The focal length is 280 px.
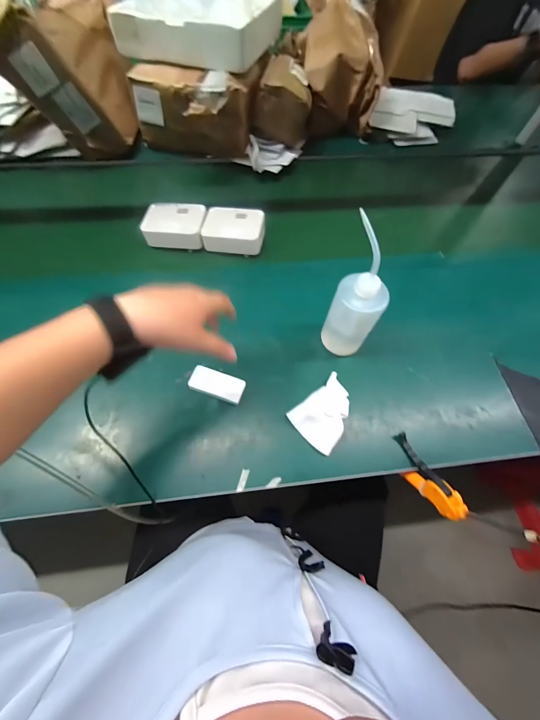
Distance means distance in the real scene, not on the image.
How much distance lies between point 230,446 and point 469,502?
1.074 m

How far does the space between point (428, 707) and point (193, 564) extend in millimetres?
214

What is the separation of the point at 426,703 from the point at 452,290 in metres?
0.599

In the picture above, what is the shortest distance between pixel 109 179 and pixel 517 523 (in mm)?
1691

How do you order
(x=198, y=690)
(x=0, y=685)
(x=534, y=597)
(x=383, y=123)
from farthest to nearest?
(x=534, y=597), (x=383, y=123), (x=198, y=690), (x=0, y=685)

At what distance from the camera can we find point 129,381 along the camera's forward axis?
0.472 metres

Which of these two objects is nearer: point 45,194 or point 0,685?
point 0,685

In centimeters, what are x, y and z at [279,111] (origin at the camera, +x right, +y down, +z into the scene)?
(2.3, -63.8, 71.7)

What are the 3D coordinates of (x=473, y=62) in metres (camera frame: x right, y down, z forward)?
(0.735, -1.074, 1.011)

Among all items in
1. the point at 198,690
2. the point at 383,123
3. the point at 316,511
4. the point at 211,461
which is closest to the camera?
the point at 198,690

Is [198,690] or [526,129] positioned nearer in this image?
[198,690]

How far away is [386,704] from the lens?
0.208 m

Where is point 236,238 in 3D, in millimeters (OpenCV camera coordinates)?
(-71, -258, 592)

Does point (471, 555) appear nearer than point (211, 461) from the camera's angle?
No

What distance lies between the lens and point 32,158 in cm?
73.9

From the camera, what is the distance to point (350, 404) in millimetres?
486

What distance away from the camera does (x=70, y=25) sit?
60.0 cm

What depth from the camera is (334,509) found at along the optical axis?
2.184 ft

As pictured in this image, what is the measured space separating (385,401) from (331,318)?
0.178 metres

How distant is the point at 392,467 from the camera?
456mm

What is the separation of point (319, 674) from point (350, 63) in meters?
1.114

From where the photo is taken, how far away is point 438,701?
223 mm

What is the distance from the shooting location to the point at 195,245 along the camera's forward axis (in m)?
0.614
